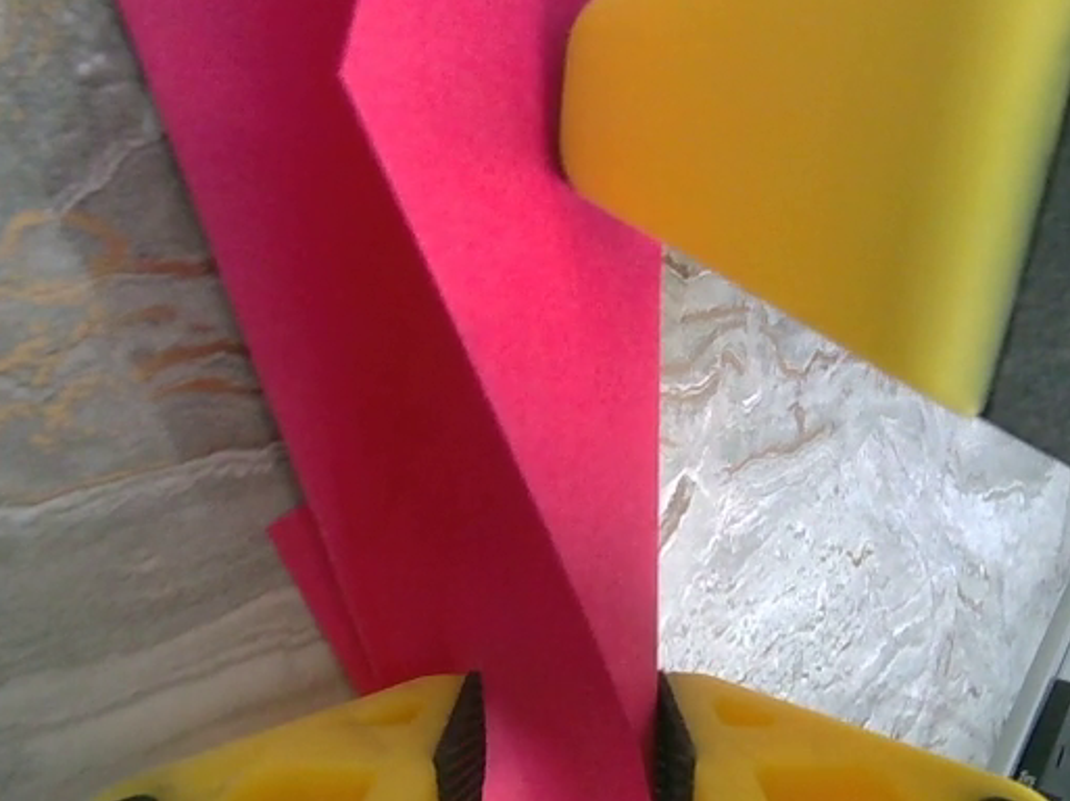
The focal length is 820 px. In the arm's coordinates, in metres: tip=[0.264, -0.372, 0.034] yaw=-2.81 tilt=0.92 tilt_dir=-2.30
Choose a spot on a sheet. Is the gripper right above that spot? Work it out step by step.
Sheet: pixel (484, 326)
Where the gripper would land: (566, 718)
Error right in the picture ≈ -0.021 m
Error up in the picture ≈ 0.043 m
Picture right, in the arm's axes = (cos(yaw), sin(yaw)) = (cos(-2.81), sin(-2.81)) = (-0.946, -0.326)
Picture up, in the arm's axes = (-sin(yaw), cos(yaw)) = (0.326, -0.946)
Move = error right · picture right + error up · picture up = -0.021 · (-0.946, -0.326) + 0.043 · (0.326, -0.946) = (0.034, -0.034) m
Goal = tip + move = (0.264, -0.372) + (0.034, -0.034) = (0.298, -0.406) m
Distance to move = √(0.034² + (-0.034)²) = 0.048 m
Lined up (within 0.02 m)? 0.048 ≥ 0.02, so no
